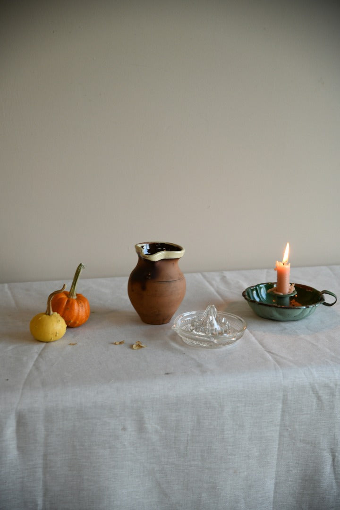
Q: Longest side of the earthenware jug — how long?
1) 0.07m
2) 0.02m
3) 0.13m
4) 0.04m
A: 3
Q: Along its longest axis, how long is the orange pumpkin?
1) 0.06m
2) 0.11m
3) 0.40m
4) 0.21m
A: 2
Q: What would you say the width of the earthenware jug is?
1) 0.27m
2) 0.19m
3) 0.09m
4) 0.13m
A: 3
Q: size check: the yellow gourd or the green enamel candle holder, which wins?
1) the yellow gourd
2) the green enamel candle holder
A: 2
